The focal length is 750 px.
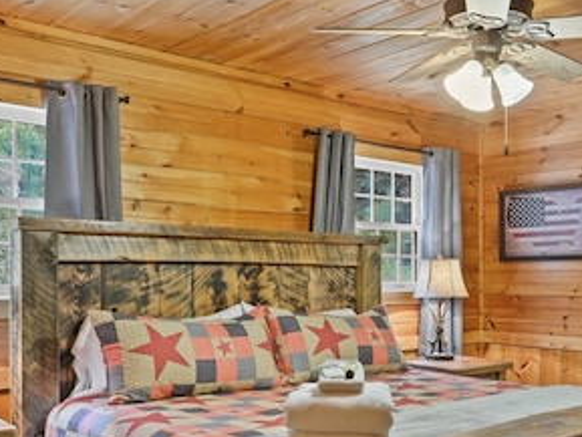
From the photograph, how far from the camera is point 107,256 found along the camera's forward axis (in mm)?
3437

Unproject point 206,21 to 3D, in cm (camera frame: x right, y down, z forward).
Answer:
(-37, -89, 354)

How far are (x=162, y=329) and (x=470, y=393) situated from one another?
1326mm

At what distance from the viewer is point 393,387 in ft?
10.6

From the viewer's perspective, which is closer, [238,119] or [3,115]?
[3,115]

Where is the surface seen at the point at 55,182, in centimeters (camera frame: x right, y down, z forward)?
(-105, -15, 352)

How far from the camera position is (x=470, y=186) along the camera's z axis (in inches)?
211

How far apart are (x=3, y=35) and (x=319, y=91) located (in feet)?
5.87

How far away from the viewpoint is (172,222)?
13.0ft

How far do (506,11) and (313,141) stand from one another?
2.20 metres

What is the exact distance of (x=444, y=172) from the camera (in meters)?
5.01

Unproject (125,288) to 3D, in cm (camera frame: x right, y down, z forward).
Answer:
(-74, 33, 348)

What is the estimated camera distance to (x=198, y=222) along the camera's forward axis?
13.3ft

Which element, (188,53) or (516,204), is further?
(516,204)

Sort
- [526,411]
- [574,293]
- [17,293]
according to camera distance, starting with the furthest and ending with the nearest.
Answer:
1. [574,293]
2. [17,293]
3. [526,411]

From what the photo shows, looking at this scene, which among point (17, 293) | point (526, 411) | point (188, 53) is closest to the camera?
point (526, 411)

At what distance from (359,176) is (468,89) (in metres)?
2.11

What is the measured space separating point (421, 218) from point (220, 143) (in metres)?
1.62

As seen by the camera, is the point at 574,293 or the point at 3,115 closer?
the point at 3,115

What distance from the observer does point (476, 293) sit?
17.5 feet

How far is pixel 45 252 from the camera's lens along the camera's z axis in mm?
3257

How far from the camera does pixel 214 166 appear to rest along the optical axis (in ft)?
13.6

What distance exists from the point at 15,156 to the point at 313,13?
1.52 m
